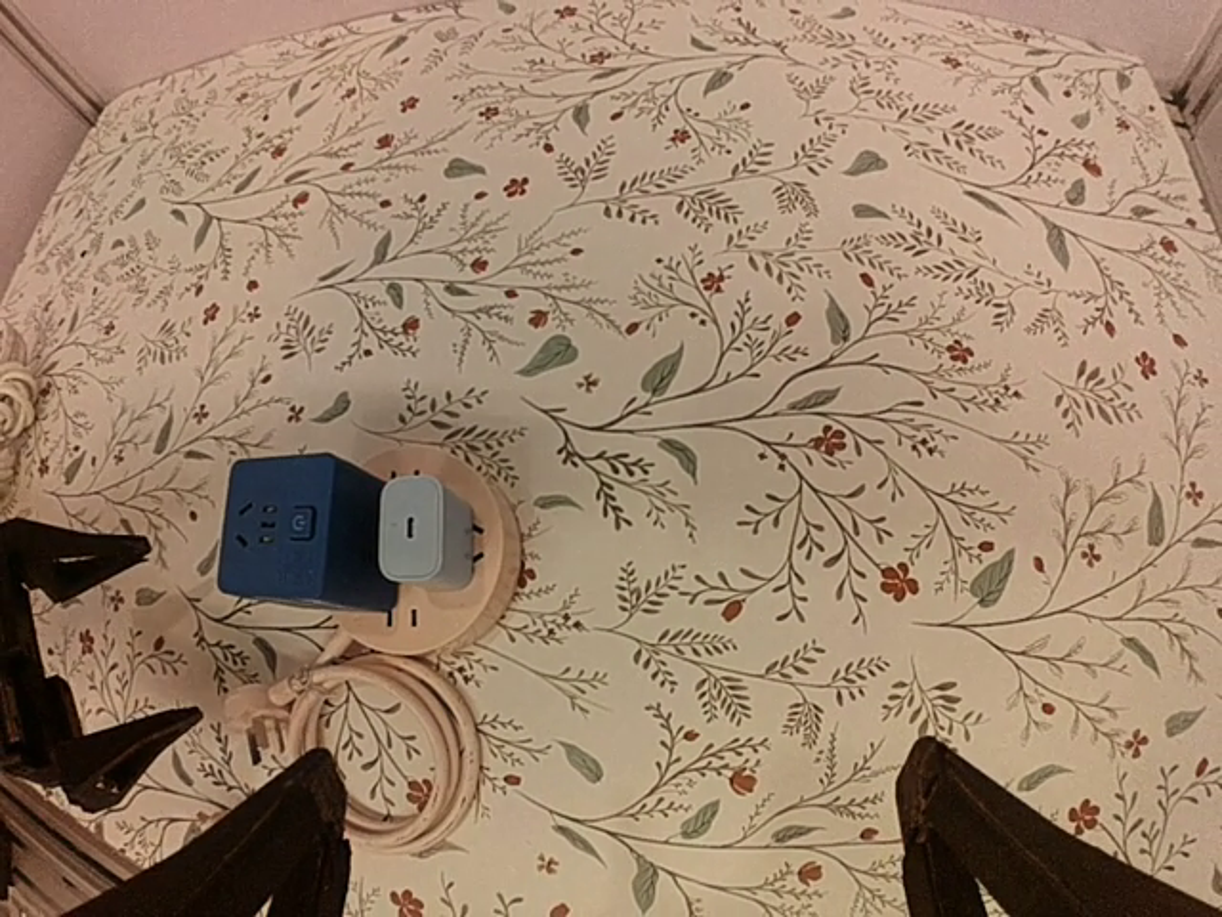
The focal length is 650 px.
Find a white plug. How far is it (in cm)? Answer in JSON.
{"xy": [426, 526], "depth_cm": 24.7}
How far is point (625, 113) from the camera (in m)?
0.39
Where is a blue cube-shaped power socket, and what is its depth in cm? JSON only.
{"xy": [298, 535], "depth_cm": 23.3}
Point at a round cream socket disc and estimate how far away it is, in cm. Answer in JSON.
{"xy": [430, 619], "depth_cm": 27.8}
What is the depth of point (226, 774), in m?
0.30
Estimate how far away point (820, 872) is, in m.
0.24
